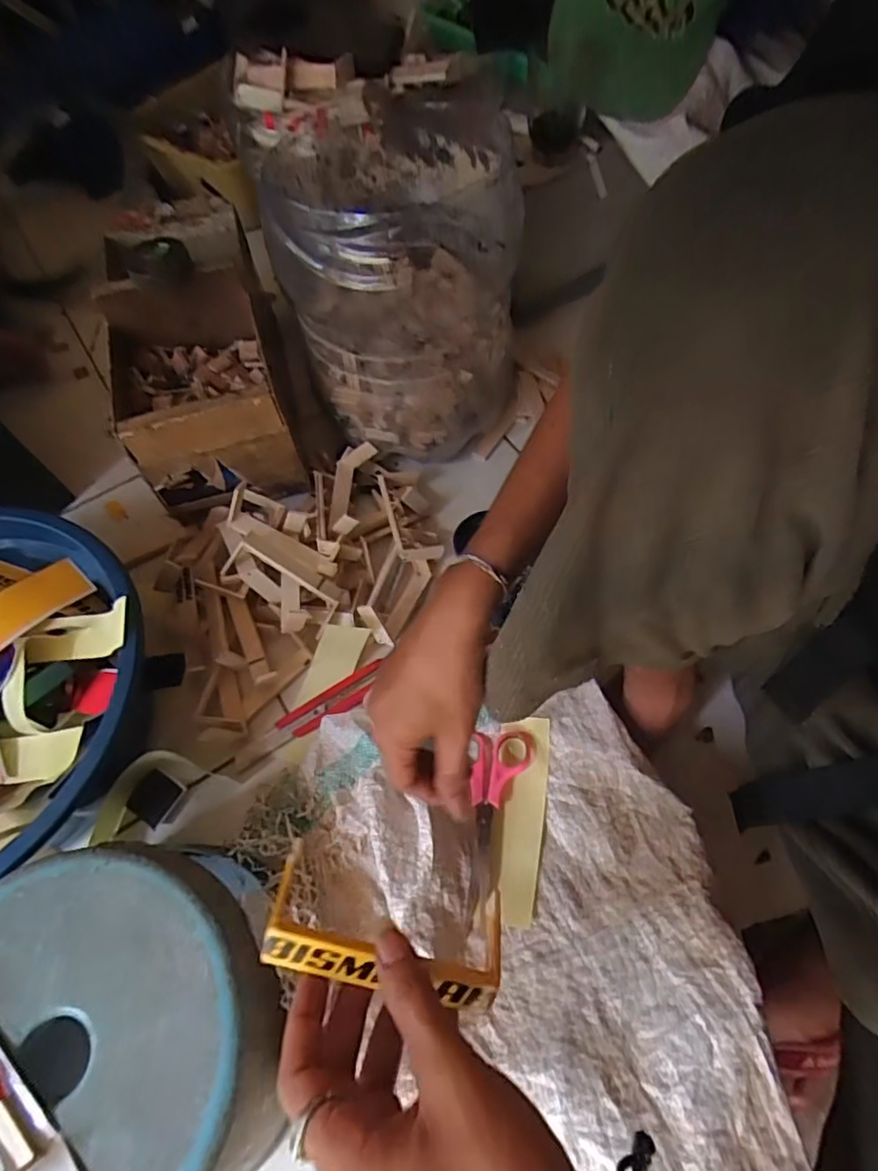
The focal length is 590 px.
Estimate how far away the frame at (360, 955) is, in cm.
29.0
